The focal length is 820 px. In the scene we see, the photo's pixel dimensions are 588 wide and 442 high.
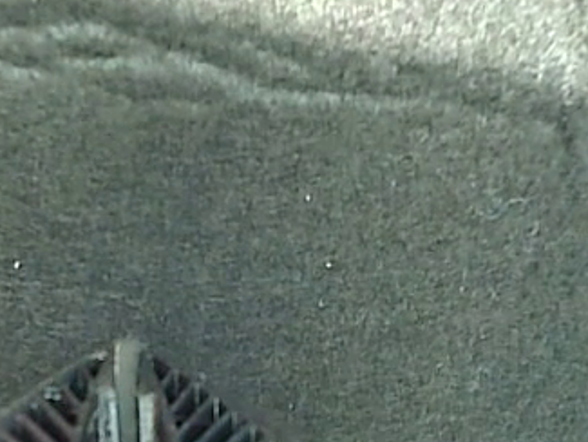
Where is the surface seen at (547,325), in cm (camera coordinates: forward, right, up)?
(17.6, 5.2, -2.2)

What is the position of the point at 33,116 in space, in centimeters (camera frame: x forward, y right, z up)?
(14.0, -4.5, 1.8)

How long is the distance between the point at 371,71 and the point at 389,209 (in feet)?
0.090

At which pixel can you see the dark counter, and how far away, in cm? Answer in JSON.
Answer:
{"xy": [407, 249], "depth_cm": 16.3}

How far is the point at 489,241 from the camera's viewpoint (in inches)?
6.48

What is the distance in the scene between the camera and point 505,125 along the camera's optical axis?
15.3cm

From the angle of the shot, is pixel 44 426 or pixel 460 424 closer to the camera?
pixel 44 426

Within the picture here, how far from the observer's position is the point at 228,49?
0.459 ft

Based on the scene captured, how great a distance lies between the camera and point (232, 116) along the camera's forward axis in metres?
0.146

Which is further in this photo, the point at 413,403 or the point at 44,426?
the point at 413,403

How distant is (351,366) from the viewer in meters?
0.176

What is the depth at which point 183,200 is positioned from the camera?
0.152 metres

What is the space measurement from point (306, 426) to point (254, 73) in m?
0.083

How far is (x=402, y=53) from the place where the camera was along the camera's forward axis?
14.4cm

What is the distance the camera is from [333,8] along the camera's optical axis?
13.9 centimetres

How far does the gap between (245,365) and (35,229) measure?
0.053 m

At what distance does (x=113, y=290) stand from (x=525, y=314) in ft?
0.276
